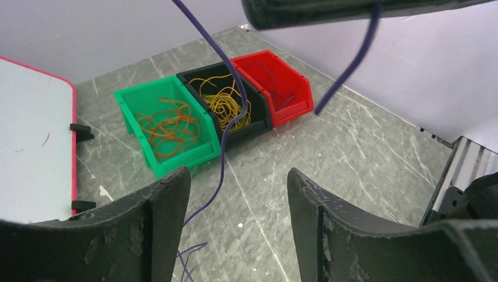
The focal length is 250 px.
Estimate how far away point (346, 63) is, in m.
0.711
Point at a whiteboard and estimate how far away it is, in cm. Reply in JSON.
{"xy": [37, 94], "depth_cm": 42.2}
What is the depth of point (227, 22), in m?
0.801
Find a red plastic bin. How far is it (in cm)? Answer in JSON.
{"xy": [282, 84], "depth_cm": 59.9}
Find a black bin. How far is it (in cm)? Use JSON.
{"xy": [260, 126], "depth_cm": 49.7}
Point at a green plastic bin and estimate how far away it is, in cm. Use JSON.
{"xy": [137, 98], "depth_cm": 47.0}
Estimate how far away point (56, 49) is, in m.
0.497
